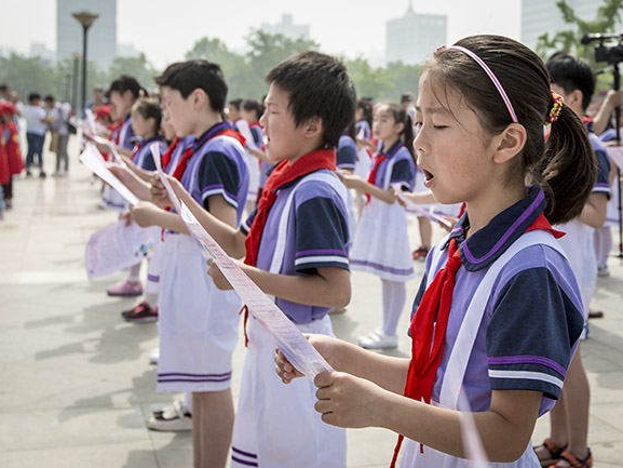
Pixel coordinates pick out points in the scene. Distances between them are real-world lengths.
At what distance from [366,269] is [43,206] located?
8548mm

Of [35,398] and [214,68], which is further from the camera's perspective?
[35,398]

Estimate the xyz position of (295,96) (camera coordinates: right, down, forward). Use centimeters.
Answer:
(-5, -45, 240)

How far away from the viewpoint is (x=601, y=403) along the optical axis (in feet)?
14.0

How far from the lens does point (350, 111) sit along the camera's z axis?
98.9 inches

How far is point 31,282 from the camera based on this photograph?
24.0ft

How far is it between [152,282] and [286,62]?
3.30 meters

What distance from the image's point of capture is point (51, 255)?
28.5ft

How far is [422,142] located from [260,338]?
116cm

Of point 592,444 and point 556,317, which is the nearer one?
point 556,317

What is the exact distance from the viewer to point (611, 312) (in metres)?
6.36

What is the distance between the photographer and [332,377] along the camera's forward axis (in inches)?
50.7

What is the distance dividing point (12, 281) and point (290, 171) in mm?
5819

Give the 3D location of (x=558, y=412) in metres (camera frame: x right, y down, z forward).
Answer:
(1.15, 0.83, 3.37)

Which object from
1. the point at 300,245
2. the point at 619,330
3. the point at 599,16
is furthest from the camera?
the point at 599,16

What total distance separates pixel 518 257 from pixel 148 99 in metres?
4.89

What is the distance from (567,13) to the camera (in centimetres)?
3186

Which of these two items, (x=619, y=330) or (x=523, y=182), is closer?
(x=523, y=182)

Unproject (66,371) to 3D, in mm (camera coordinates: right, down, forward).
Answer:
(-1622, 907, 4825)

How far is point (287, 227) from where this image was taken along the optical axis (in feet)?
7.65

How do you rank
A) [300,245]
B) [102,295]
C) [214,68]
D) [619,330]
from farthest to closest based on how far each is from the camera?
[102,295]
[619,330]
[214,68]
[300,245]

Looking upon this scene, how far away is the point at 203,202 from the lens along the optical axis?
3.04m

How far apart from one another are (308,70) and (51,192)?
528 inches
